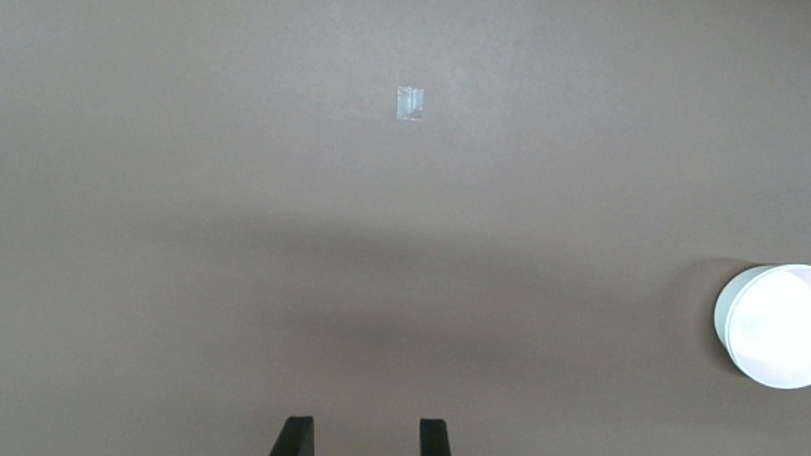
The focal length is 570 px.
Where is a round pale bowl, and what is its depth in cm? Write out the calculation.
Position in the image: (786, 325)
Edge pixels: (786, 265), (786, 389)
Size in the image = 389 - 265 = 124 px
Real size ≈ 12.1 cm
Distance from the camera = focal length * real size / size in the image = 570 * 12.1 / 124 = 55.6 cm
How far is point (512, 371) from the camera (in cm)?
58.1
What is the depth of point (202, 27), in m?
0.534
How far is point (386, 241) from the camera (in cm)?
56.2
